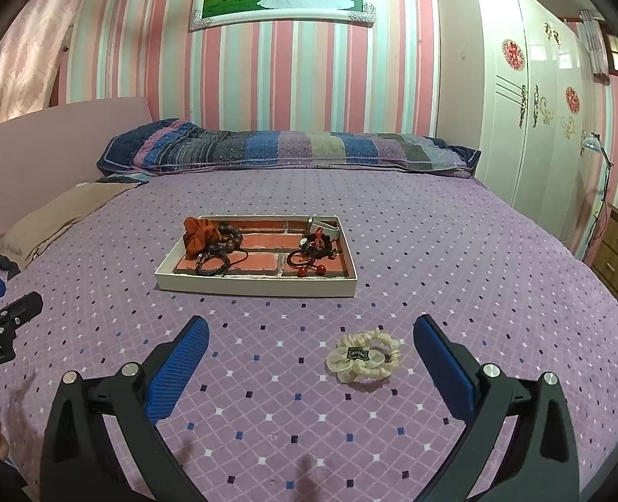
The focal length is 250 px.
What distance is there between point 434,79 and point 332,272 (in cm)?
189.1

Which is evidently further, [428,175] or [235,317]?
[428,175]

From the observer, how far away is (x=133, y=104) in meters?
1.270

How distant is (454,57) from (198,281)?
1.959 m

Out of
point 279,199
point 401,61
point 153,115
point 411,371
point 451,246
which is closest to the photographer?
point 411,371

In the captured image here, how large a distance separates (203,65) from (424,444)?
7.088 ft

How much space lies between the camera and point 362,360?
0.263 metres

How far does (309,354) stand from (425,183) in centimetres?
98.7

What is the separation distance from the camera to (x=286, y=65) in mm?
1398

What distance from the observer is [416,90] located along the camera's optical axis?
145.9 cm

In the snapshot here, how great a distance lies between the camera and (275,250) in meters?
0.498

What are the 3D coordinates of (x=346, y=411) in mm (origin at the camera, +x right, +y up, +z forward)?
(39, -166, 217)

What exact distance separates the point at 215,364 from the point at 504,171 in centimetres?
173.3

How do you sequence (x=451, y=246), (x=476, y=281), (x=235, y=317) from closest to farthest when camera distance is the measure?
(x=235, y=317) < (x=476, y=281) < (x=451, y=246)

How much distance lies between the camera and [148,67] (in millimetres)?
1284

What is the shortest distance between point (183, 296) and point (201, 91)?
5.844 ft

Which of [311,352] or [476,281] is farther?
[476,281]

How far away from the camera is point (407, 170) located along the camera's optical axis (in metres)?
1.178

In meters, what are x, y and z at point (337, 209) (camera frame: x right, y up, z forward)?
(0.079, 0.115, 0.689)

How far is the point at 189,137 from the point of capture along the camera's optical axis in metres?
1.323

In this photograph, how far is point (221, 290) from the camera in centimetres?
37.1

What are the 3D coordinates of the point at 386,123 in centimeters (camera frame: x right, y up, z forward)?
(57.8, 94.3, 161.2)

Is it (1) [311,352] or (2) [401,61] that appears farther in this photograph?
(2) [401,61]
